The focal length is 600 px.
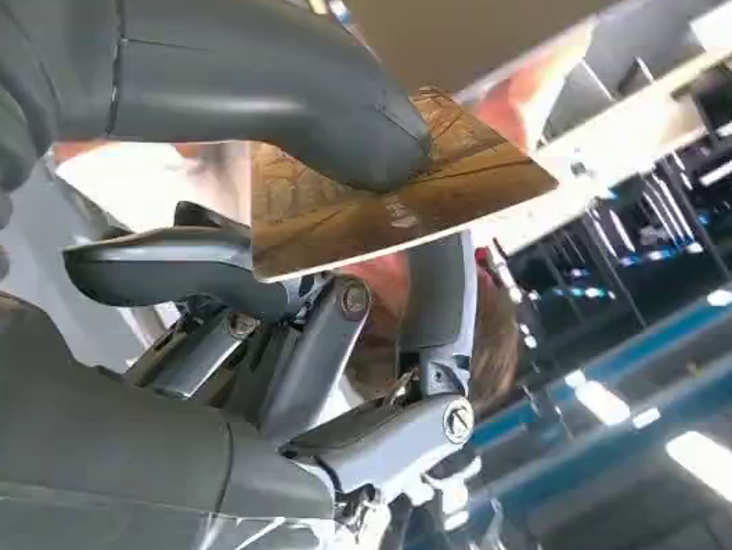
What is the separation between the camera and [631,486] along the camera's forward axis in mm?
3200

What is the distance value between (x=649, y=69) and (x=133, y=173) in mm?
2253

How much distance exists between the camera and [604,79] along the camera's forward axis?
7.730 ft

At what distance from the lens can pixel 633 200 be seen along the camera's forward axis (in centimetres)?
537.8

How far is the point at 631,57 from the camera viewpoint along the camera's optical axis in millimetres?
2323

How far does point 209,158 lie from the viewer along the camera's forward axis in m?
0.70

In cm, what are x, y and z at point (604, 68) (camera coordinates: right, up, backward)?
(96.2, 83.4, -235.7)

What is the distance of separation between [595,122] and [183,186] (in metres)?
2.10

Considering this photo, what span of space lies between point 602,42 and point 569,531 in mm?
2567

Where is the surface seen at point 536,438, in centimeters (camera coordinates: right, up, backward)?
(100.3, -96.1, -341.7)

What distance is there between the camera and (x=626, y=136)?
8.568 ft

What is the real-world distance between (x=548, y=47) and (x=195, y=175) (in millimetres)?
437

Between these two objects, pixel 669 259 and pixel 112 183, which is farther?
pixel 669 259

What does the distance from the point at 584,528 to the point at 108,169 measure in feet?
11.06

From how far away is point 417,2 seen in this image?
1.278ft

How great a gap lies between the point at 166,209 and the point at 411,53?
0.40 metres

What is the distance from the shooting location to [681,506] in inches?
122.04

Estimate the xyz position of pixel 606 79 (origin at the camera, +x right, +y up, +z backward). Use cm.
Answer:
(97.2, 78.8, -235.3)

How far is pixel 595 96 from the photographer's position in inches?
91.46
